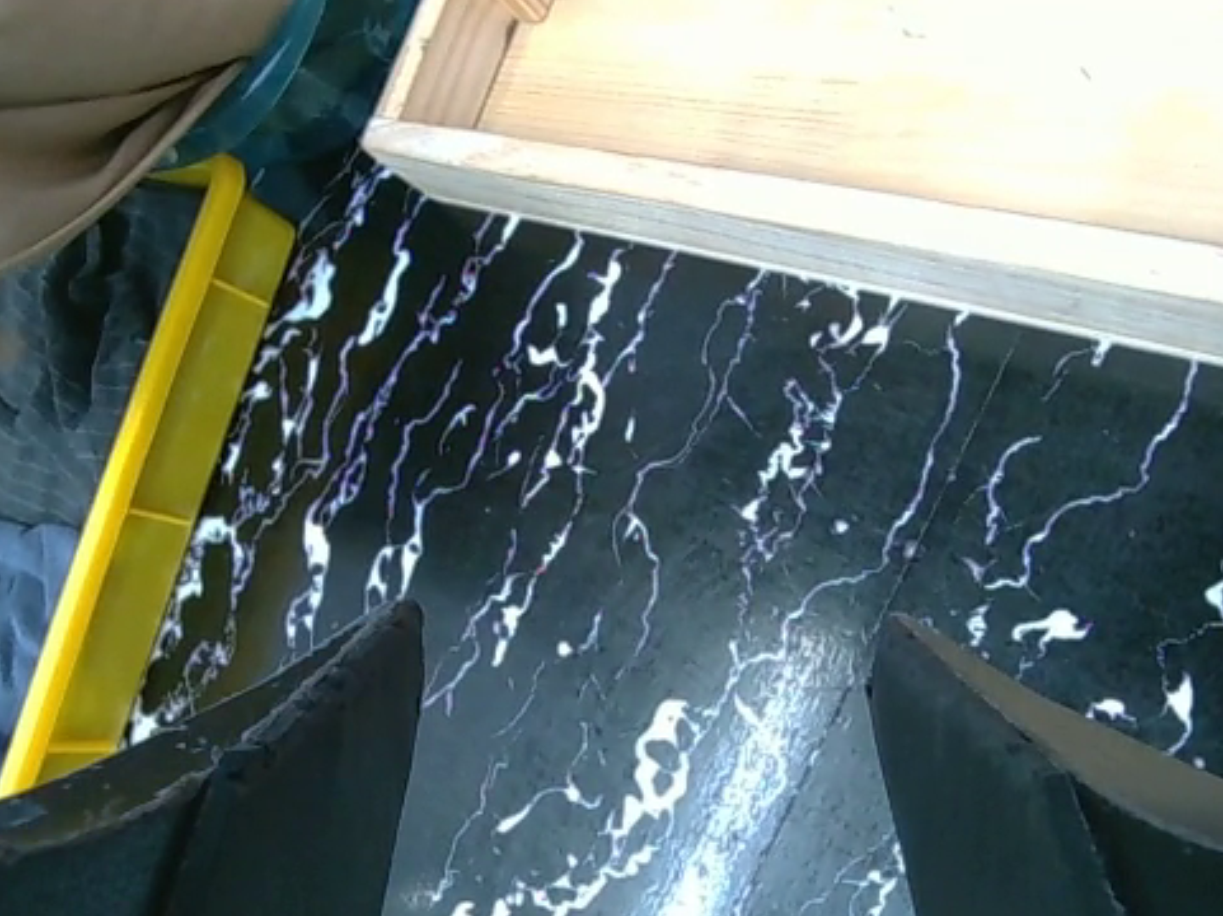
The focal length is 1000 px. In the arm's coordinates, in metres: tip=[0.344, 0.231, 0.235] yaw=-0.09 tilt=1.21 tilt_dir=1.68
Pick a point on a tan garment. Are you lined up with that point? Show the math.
Tan garment: at (31, 36)
Where the gripper would land, going straight down: (953, 726)
Offset right in the picture ≈ -0.297 m
Offset up in the picture ≈ 0.268 m
Picture right, in the arm's axes = (cos(yaw), sin(yaw)) = (cos(-0.09), sin(-0.09)) = (0.996, -0.090)
Picture up, in the arm's axes = (-sin(yaw), cos(yaw)) = (0.090, 0.996)
Move = offset right · picture right + offset up · picture up = -0.297 · (0.996, -0.090) + 0.268 · (0.090, 0.996) = (-0.272, 0.294) m
Goal = tip + move = (0.344, 0.231) + (-0.272, 0.294) = (0.072, 0.525) m
Length of the move = √((-0.272)² + 0.294²) = 0.401 m
Lined up (within 0.02 m)? 0.401 ≥ 0.02, so no
